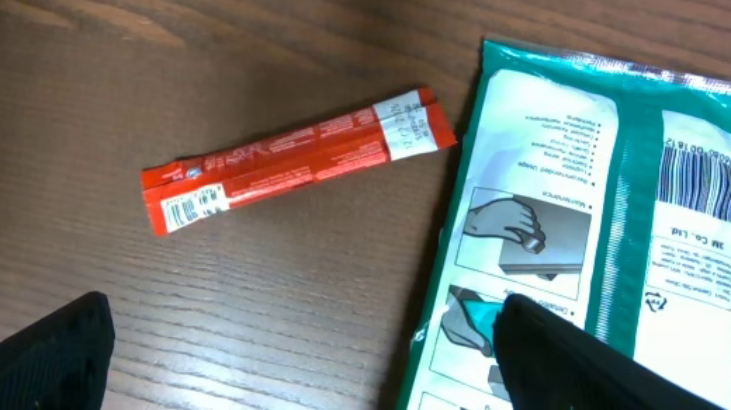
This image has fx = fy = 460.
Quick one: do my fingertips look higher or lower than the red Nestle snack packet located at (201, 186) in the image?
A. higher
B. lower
B
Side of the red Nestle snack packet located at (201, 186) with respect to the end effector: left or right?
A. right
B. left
B
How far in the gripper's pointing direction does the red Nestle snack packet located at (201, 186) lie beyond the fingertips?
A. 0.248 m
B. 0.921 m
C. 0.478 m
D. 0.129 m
D
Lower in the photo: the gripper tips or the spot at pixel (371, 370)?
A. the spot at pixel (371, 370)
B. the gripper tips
A
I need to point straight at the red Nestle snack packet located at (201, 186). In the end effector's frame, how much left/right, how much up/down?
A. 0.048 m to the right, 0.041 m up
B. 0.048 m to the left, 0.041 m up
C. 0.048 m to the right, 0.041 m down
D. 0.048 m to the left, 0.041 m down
D
